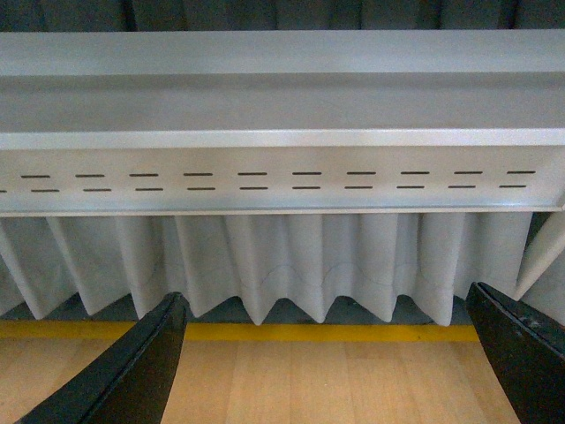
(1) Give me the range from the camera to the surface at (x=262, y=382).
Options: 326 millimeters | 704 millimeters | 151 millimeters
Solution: 704 millimeters
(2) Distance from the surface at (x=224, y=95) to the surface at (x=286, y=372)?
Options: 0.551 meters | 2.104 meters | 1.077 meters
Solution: 0.551 meters
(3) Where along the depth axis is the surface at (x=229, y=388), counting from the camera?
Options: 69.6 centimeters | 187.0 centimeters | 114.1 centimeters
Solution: 69.6 centimeters
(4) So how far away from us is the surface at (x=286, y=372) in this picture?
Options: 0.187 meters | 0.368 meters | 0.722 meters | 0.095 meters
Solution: 0.722 meters
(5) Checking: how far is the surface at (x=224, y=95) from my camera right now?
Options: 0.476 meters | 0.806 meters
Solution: 0.476 meters
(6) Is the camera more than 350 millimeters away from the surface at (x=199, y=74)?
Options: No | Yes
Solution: Yes
